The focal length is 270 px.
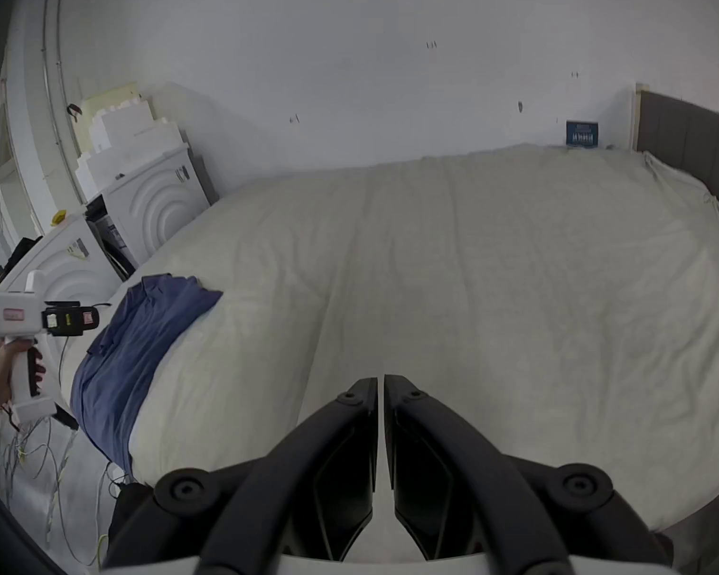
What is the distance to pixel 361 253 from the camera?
529 mm

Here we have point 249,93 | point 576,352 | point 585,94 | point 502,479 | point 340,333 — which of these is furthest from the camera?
point 249,93

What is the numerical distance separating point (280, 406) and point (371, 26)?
123.4 cm

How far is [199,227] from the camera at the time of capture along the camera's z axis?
0.924 meters

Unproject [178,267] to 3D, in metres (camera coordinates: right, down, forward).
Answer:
(-0.546, -0.048, 0.701)

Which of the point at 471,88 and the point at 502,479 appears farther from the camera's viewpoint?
the point at 471,88

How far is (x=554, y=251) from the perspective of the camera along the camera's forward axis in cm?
39.5

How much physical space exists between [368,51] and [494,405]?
119.5 cm

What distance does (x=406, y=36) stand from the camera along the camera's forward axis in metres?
0.722

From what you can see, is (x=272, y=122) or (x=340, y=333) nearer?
(x=340, y=333)

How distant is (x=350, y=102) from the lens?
95.4 centimetres

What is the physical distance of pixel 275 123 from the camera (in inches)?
42.14

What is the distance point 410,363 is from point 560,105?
3.966 ft

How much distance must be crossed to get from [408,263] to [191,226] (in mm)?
951

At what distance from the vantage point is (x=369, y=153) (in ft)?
3.578

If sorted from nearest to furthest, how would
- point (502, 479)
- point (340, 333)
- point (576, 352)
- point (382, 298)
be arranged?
point (502, 479) < point (576, 352) < point (340, 333) < point (382, 298)

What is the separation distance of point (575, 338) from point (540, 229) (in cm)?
26.6

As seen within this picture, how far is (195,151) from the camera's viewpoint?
1.233m

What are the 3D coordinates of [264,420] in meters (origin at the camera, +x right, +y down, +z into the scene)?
(-0.124, 0.173, 0.313)

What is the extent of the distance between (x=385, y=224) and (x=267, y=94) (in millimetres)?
960

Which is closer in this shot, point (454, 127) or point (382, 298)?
point (382, 298)

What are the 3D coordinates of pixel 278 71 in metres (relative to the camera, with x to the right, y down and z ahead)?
(-0.384, -0.931, 0.899)

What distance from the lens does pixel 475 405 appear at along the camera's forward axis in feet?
0.875
